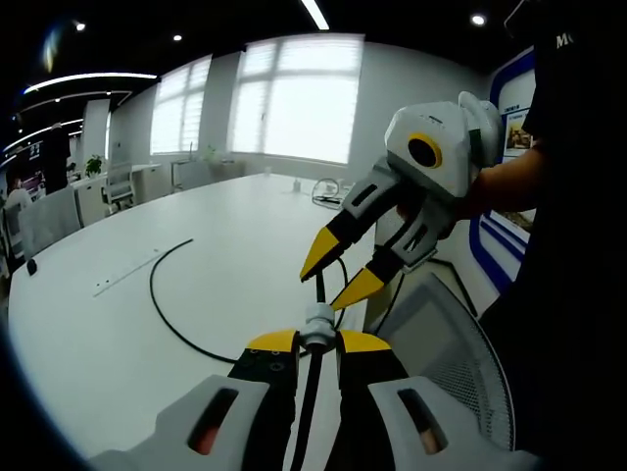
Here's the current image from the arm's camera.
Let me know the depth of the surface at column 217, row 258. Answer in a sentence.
The distance from the camera to the surface at column 217, row 258 is 21.3 inches.
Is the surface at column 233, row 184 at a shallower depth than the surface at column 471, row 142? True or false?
False
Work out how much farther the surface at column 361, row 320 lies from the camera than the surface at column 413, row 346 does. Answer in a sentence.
Measured from the camera, the surface at column 361, row 320 sits behind the surface at column 413, row 346 by 5.2 inches.
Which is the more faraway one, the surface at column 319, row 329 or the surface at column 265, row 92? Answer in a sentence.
Given the surface at column 319, row 329 and the surface at column 265, row 92, the farther one from the lens is the surface at column 265, row 92.
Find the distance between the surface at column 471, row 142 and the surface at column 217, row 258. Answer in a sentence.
Between the surface at column 471, row 142 and the surface at column 217, row 258, the distance is 23.7 inches.
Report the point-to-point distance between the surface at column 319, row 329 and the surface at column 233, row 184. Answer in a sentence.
The distance separating the surface at column 319, row 329 and the surface at column 233, row 184 is roughly 61.4 inches.
